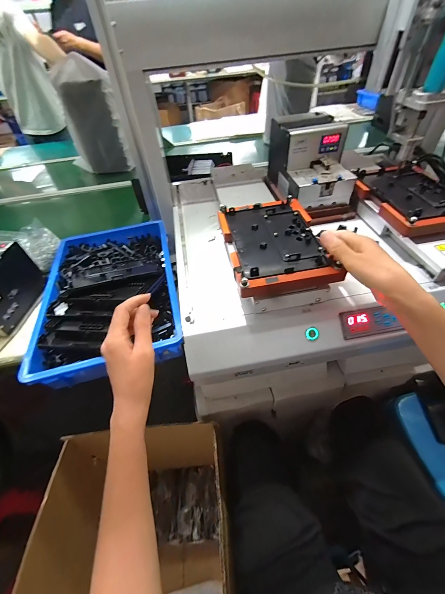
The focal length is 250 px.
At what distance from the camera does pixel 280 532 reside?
454mm

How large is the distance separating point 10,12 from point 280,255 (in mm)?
1734

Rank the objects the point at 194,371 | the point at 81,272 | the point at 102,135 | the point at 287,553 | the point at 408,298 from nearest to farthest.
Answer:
1. the point at 408,298
2. the point at 194,371
3. the point at 287,553
4. the point at 81,272
5. the point at 102,135

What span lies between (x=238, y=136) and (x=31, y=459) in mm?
1628

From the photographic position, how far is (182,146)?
4.647 ft

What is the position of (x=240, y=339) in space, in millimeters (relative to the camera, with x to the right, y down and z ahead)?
(27, 65, 384)

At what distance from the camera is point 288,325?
39.0 cm

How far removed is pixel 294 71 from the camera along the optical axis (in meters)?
1.001

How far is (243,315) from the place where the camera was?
0.398 metres

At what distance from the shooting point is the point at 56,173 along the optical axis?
5.598 ft

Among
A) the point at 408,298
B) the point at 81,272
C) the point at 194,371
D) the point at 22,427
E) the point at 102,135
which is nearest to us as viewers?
the point at 408,298

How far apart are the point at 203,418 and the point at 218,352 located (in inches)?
13.85

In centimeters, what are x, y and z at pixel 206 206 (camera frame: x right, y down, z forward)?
(-4.0, -22.5, 63.3)

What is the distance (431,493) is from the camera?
0.459 meters

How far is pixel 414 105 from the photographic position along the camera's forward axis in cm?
42.1

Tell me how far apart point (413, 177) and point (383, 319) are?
1.123 ft

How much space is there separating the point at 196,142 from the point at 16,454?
1.557 meters

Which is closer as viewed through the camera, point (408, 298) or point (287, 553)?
point (408, 298)

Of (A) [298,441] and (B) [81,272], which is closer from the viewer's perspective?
(B) [81,272]

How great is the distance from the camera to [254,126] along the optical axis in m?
1.380

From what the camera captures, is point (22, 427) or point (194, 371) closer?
point (194, 371)

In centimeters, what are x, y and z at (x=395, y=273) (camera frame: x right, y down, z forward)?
(20.6, -2.8, 30.1)

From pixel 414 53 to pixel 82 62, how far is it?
112.3 cm
